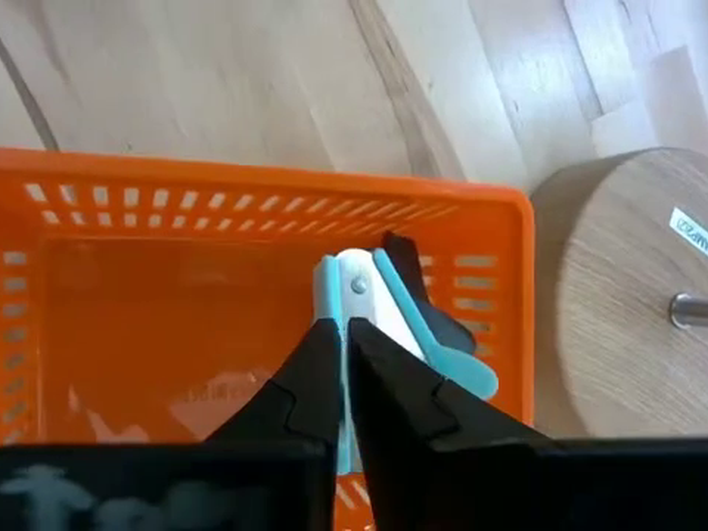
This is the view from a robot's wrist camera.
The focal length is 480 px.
Q1. Is the separation between the orange basket at 207,207 and the camera under 31 centimetres?
A1. yes

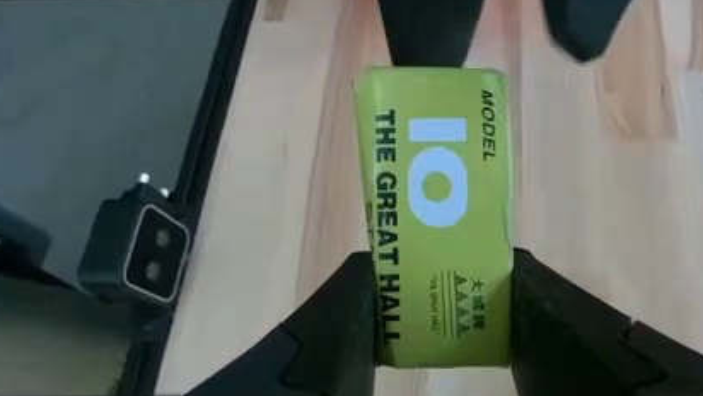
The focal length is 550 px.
Q2. Is the separation between the small green box at 434,212 and the camera under 5.7 centimetres?
A2. no

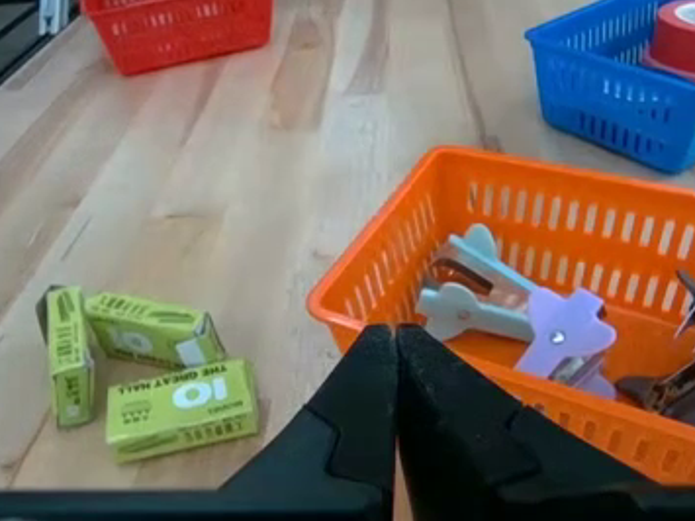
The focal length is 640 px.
Q3. Is the separation between the blue basket at 643,89 and the camera under 10 centimetres?
A3. no

